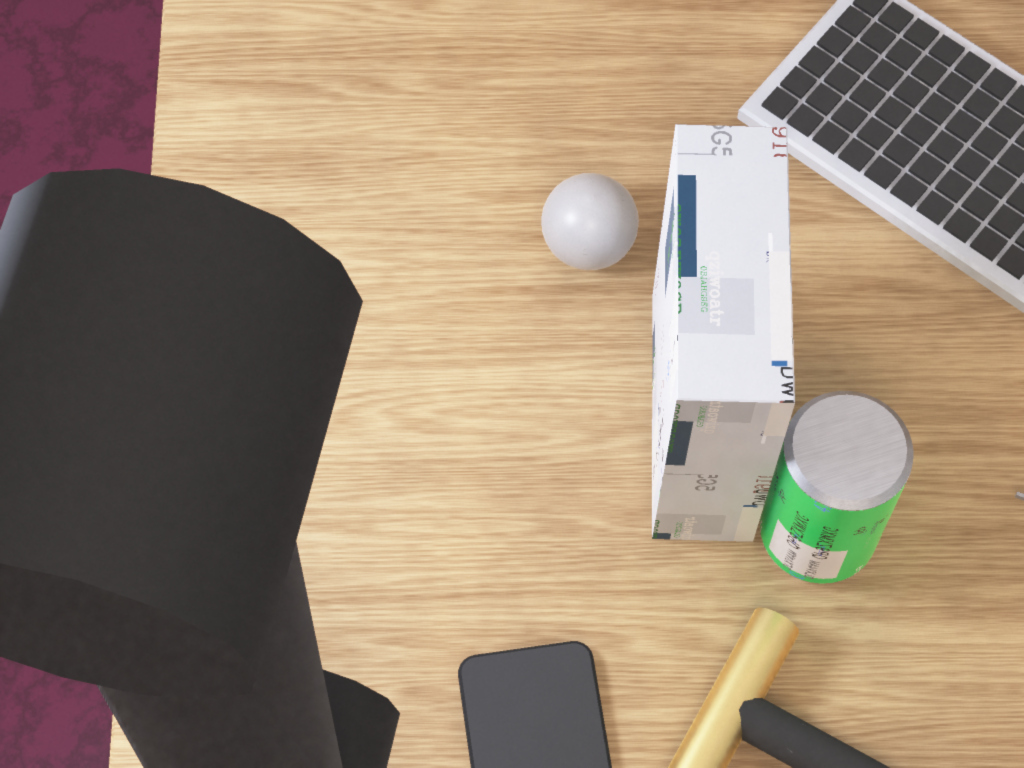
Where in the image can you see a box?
[721,332]

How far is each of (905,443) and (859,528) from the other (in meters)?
0.05

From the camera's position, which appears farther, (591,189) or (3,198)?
(3,198)

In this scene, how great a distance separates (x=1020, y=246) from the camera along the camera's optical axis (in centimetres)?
123.9

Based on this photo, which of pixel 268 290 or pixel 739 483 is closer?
pixel 268 290

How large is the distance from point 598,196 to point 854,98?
186 millimetres

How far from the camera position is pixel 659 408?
1.14 m

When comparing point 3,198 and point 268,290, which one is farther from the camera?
point 3,198

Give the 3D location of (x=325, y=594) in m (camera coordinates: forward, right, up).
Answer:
(1.165, -0.103, -0.116)

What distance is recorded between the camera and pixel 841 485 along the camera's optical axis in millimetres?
1061

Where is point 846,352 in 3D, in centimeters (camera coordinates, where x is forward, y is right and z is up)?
(122.6, 19.5, 1.8)

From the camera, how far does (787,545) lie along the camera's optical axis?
113.5cm

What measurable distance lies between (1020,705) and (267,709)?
580 millimetres

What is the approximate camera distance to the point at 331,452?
1200 millimetres

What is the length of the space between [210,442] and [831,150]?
811mm

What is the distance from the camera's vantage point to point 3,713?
2014mm

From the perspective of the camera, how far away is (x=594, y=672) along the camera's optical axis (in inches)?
44.86

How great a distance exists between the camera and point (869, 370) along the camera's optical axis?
1.22 m
